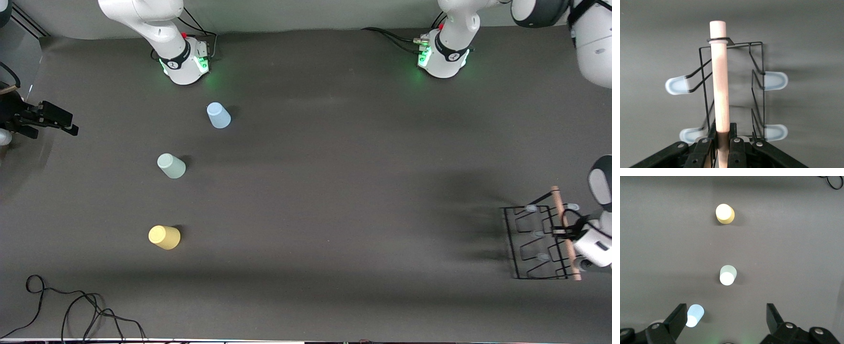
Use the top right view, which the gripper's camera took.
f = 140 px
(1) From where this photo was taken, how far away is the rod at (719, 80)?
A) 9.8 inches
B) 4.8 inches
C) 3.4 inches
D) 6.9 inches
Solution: B)
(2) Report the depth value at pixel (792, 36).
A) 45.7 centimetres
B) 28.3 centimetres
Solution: B)
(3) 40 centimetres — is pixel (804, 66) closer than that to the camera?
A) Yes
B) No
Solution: A)
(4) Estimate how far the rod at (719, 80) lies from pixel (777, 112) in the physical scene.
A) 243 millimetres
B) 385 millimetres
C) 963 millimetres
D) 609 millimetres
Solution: A)
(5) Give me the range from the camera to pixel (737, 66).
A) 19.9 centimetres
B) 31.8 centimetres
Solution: B)
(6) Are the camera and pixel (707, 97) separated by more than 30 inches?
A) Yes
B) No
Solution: B)
